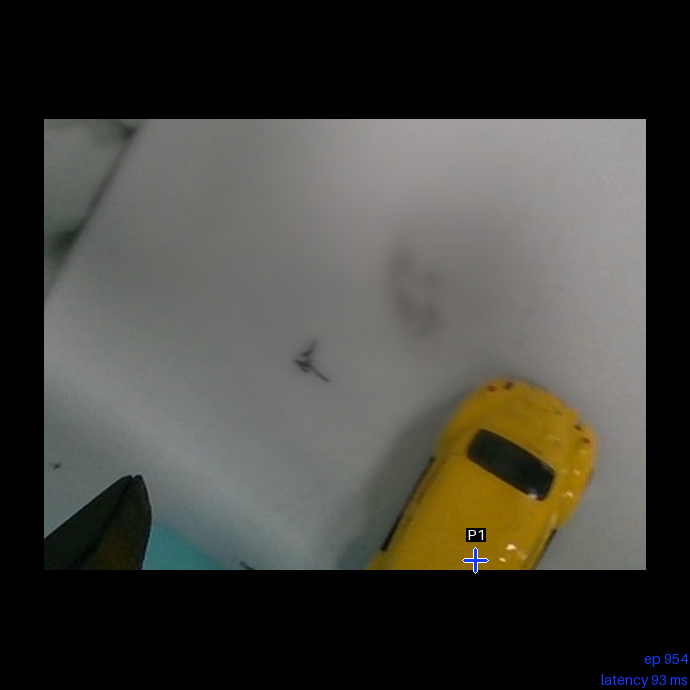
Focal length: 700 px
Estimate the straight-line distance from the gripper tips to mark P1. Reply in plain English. Mark P1 sits 10.3 cm from the gripper's fingertips.
